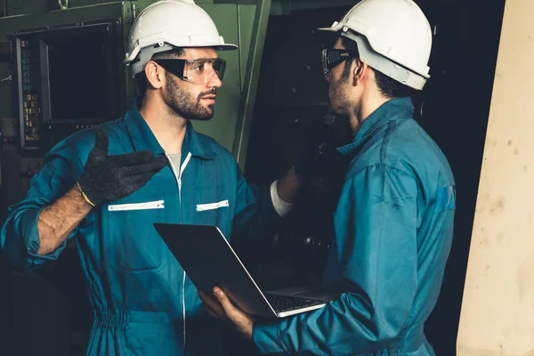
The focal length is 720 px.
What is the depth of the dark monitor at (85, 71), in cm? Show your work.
Opposite edges: (80, 26), (80, 120)
Real size ≈ 32.5 cm
Apparent size = 120 − 26 = 94 px
Distance from the camera = focal length × real size ÷ apparent size = 720 × 32.5 ÷ 94 = 248.9 cm
